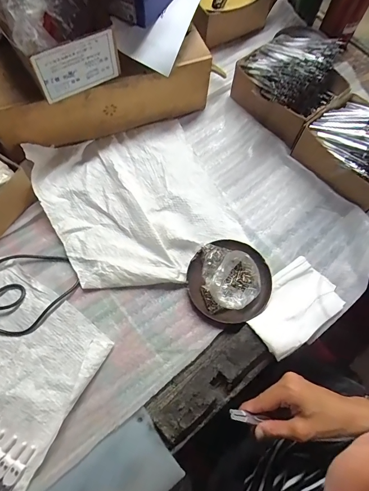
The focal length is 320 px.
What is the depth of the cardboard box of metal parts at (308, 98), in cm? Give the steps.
Edges: (326, 36), (251, 115)
True size ≈ 18.7 cm
Size in the image = sqrt((326 - 251)^2 + (115 - 36)^2) = 109 px
Depth = focal length * true size / size in the image = 320 * 18.7 / 109 = 54.9 cm
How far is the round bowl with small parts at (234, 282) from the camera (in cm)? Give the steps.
Edges: (186, 279), (272, 279)
True size ≈ 12.0 cm
Size in the image = 272 - 186 = 86 px
Depth = focal length * true size / size in the image = 320 * 12.0 / 86 = 44.7 cm
